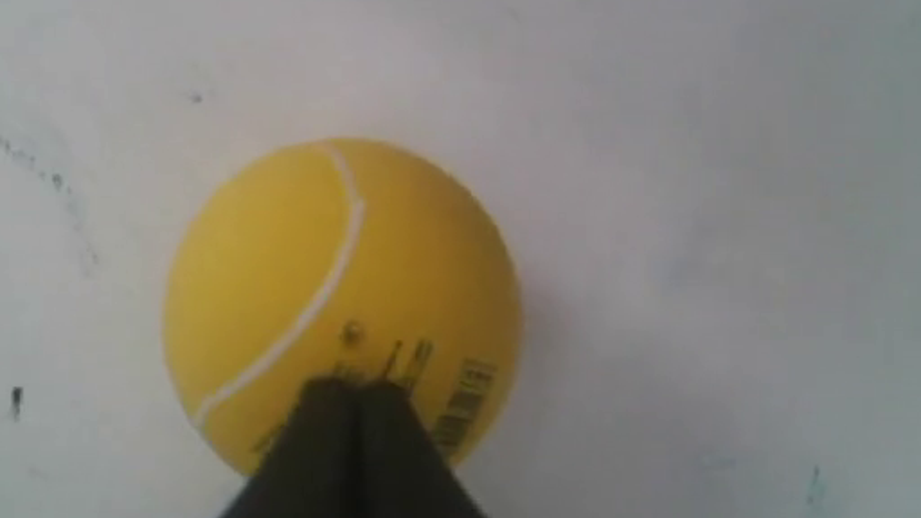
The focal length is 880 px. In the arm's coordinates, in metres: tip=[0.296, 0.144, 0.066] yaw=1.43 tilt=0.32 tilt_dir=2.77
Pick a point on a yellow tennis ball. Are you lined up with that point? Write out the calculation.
Yellow tennis ball: pixel (358, 308)
Going straight down, the gripper lands at: (323, 359)
Offset right in the picture ≈ 0.001 m
Offset up in the picture ≈ 0.019 m
Picture right, in the arm's axes = (cos(yaw), sin(yaw)) = (cos(1.43), sin(1.43)) = (0.140, 0.990)
Picture up, in the arm's axes = (-sin(yaw), cos(yaw)) = (-0.990, 0.140)
Move = offset right * picture right + offset up * picture up = 0.001 * (0.140, 0.990) + 0.019 * (-0.990, 0.140) = (-0.019, 0.004) m
Target = tip + move = (0.296, 0.144) + (-0.019, 0.004) = (0.277, 0.148) m
Length of the move = sqrt((-0.019)^2 + 0.004^2) = 0.019 m
Lined up (within 0.02 m)? 0.019 < 0.02, so yes
